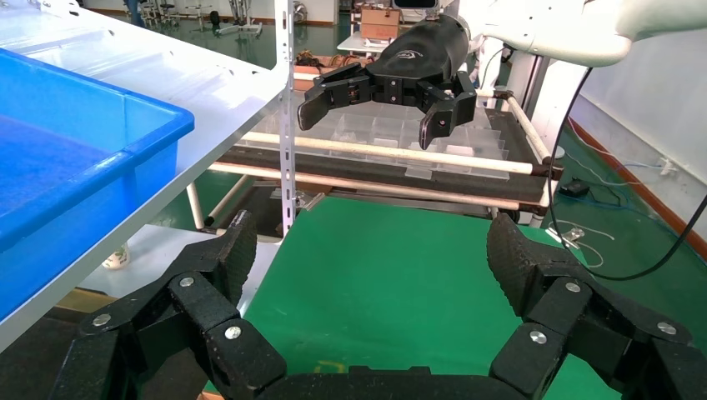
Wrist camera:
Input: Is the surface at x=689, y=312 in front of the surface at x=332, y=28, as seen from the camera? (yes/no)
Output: yes
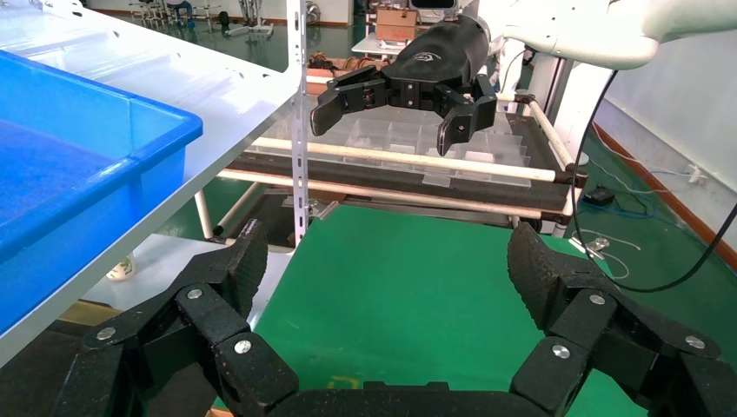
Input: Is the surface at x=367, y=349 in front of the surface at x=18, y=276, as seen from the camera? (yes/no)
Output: no
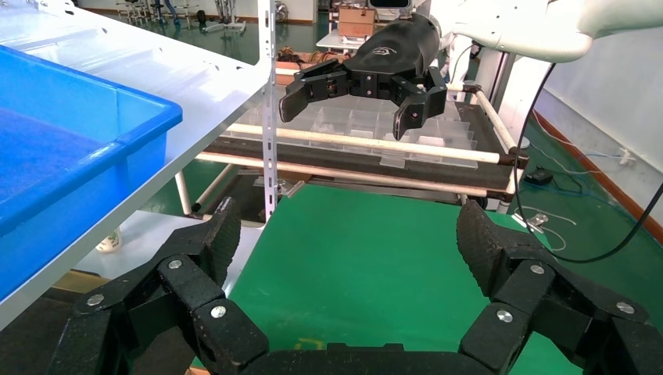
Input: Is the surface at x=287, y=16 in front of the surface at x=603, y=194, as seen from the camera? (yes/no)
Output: no
